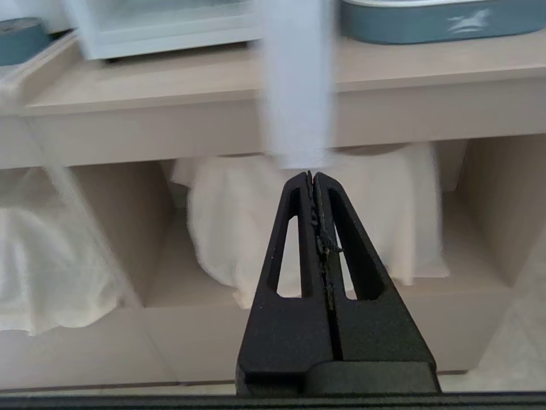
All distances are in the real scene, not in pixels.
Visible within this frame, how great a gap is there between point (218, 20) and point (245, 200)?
32.3cm

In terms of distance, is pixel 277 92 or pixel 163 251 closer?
pixel 277 92

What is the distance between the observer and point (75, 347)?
0.932m

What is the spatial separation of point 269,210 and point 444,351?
2.066 feet

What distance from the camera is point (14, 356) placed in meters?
0.960

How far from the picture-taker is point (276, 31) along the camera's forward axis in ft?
0.770

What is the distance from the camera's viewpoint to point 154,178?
0.939 meters

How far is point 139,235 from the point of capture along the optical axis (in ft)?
2.733

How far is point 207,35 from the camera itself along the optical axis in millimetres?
577

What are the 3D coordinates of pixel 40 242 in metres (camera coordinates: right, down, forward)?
(-0.501, 0.082, 0.803)

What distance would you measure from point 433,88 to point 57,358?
107.0cm

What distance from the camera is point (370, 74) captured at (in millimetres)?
485

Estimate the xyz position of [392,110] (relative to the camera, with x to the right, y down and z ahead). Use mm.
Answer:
(164, -129, 500)

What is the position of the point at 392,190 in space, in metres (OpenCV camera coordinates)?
(0.233, -0.028, 0.711)

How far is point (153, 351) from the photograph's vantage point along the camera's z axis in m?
0.945

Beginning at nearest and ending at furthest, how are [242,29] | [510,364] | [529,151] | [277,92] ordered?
[277,92] → [242,29] → [529,151] → [510,364]

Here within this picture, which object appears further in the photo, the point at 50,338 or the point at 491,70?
the point at 50,338

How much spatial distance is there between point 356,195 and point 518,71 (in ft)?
1.079

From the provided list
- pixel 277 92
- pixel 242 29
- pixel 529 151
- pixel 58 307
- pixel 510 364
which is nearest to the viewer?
pixel 277 92

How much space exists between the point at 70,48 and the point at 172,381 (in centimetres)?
88.8

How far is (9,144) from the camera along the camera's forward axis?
21.62 inches

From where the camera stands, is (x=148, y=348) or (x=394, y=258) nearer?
(x=394, y=258)

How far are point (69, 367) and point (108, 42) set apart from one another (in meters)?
0.867
